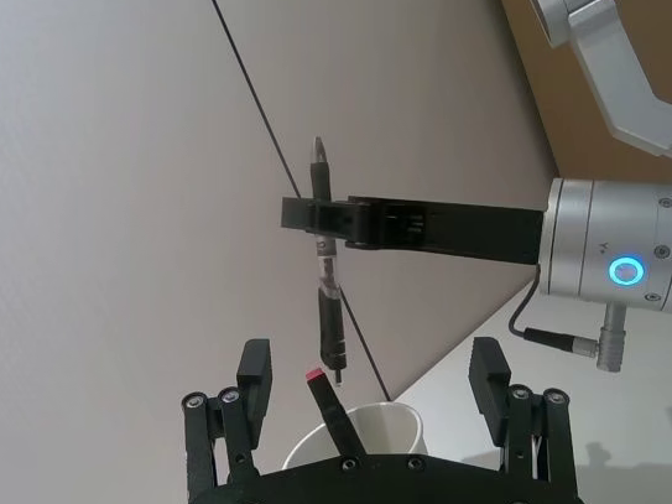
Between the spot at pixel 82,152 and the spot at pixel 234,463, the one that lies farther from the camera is the spot at pixel 82,152.
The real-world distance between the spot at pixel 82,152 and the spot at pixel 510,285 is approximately 57 centimetres.
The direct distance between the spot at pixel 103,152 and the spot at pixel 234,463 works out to 35 centimetres.
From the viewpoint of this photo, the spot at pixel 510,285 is 71 centimetres away.
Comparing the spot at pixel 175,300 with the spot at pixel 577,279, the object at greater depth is the spot at pixel 175,300.
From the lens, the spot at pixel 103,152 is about 41 centimetres away.
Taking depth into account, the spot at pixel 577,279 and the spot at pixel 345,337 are 35 centimetres apart.
